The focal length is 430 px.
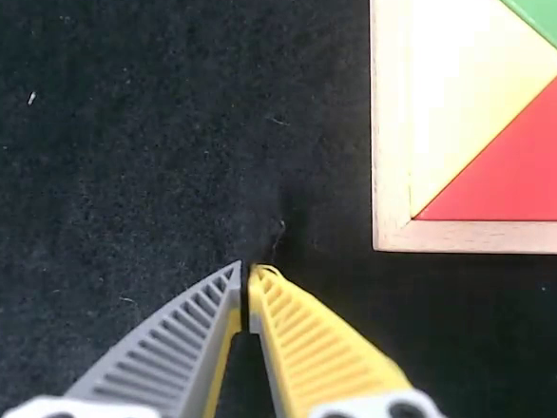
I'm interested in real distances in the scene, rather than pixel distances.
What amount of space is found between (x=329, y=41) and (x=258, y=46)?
2.4 centimetres

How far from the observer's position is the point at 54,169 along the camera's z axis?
5.79 inches

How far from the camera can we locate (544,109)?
0.454ft

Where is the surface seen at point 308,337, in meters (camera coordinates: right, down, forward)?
(0.007, 0.029, 0.098)

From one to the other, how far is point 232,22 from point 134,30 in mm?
35

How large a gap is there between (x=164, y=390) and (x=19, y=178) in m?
0.105

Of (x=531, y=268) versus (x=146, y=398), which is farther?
(x=531, y=268)

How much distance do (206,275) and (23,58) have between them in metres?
0.102

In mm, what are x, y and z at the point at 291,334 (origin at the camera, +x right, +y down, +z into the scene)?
(3, 29, 100)

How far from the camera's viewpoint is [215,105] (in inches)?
5.78

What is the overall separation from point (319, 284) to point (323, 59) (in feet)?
0.247

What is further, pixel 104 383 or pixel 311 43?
pixel 311 43

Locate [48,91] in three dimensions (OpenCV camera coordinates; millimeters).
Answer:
(-81, -41, 150)

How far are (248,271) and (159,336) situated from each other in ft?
0.152

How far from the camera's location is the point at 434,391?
0.439 feet

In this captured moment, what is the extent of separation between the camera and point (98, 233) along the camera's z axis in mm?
144

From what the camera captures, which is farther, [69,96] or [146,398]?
[69,96]

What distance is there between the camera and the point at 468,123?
14.0 cm

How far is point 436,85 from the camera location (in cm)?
14.2

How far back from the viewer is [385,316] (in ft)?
0.449

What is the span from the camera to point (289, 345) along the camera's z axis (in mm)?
97
